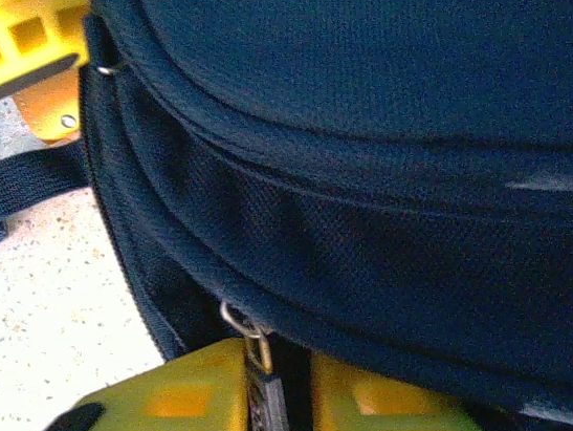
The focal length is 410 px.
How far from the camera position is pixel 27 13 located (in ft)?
0.274

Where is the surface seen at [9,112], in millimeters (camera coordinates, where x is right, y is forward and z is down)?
(-144, 206, -53)

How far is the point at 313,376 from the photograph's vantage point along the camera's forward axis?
76 mm

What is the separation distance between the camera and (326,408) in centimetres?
6.4

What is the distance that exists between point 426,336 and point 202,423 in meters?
0.035

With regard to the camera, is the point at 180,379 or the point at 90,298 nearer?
the point at 180,379

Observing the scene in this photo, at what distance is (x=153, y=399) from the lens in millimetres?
68

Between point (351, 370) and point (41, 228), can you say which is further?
point (41, 228)

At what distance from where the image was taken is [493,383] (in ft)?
0.184

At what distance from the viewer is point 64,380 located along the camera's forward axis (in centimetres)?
18.7

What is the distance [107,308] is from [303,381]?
141mm

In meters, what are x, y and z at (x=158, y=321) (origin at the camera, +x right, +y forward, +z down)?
(-0.028, 0.089, 0.023)

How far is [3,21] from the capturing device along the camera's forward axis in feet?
0.267

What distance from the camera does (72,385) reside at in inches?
7.35

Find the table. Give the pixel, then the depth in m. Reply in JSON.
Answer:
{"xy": [43, 309], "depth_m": 0.192}

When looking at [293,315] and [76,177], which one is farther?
[76,177]

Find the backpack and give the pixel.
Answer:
(377, 162)

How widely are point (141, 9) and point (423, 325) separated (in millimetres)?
71
